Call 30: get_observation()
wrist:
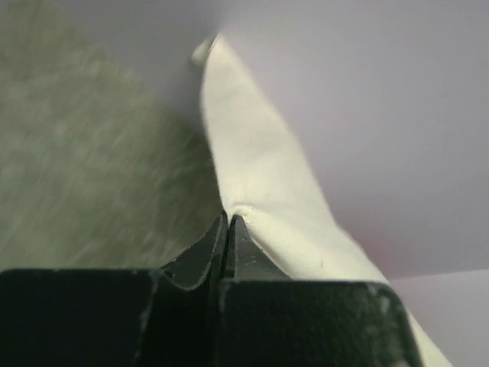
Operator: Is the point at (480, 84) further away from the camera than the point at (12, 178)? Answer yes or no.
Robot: yes
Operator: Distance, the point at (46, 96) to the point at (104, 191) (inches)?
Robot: around 6.4 inches
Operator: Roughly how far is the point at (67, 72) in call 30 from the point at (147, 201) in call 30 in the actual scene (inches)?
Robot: around 9.3 inches
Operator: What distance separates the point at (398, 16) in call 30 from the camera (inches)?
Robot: around 15.7 inches
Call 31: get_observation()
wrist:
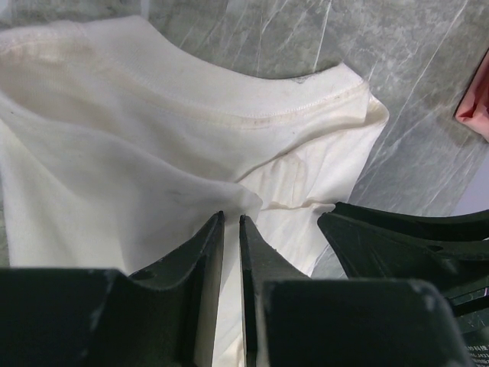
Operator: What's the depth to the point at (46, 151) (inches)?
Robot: around 4.5 inches
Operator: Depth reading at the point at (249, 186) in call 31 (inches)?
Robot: around 7.6 inches
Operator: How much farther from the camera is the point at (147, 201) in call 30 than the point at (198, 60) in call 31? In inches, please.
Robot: 14.1 inches
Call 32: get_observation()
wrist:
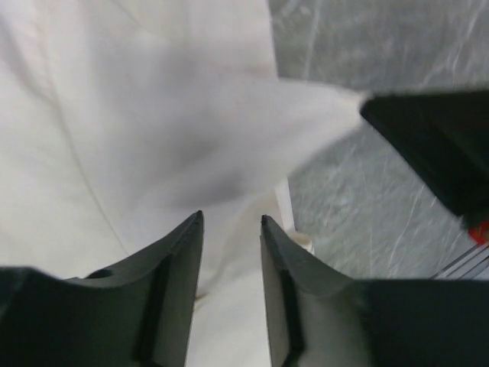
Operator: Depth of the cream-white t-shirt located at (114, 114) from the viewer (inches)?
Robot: around 6.8 inches
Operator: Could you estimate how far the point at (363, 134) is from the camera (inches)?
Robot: around 11.8 inches
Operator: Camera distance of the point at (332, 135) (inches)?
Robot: around 11.0 inches
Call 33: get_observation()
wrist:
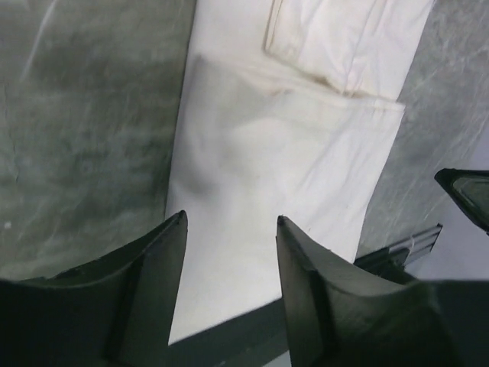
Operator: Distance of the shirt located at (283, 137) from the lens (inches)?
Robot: around 8.5 inches
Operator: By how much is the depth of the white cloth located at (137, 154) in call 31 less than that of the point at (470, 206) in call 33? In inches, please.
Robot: 5.7 inches
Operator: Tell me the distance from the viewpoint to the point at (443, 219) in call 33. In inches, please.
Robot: around 26.9 inches
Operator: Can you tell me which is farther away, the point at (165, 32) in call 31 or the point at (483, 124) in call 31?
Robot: the point at (483, 124) in call 31
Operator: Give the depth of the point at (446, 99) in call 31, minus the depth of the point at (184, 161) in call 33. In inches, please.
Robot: 5.4 inches
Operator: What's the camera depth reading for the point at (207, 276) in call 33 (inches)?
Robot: around 9.0 inches
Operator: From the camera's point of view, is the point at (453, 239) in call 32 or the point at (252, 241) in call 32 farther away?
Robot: the point at (453, 239) in call 32
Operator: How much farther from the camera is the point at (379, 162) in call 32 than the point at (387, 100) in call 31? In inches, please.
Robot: 2.8 inches
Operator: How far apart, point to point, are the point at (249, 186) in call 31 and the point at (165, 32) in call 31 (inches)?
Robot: around 4.0 inches
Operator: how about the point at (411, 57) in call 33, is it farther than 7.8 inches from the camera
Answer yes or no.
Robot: yes
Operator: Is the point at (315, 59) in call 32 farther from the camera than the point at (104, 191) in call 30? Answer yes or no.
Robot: no
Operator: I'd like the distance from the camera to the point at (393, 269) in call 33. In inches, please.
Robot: around 19.4 inches
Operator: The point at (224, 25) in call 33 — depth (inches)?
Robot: around 6.6 inches
